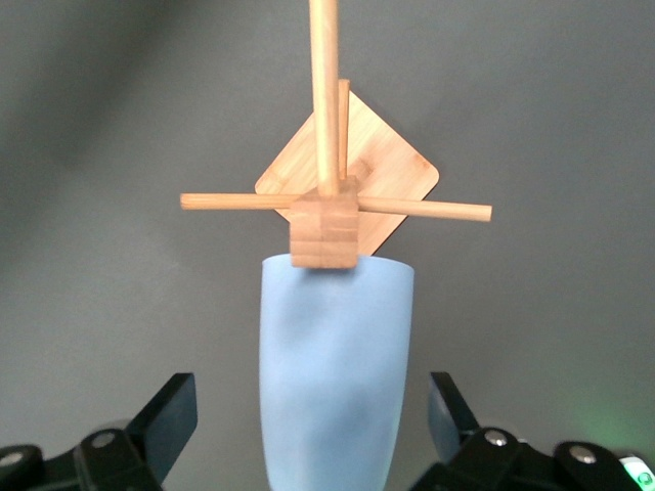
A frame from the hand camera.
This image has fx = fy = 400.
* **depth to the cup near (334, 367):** 16 cm.
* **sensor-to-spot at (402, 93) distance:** 45 cm.
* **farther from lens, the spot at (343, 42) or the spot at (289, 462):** The spot at (343, 42).
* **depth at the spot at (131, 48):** 46 cm.
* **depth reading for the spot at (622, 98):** 44 cm.
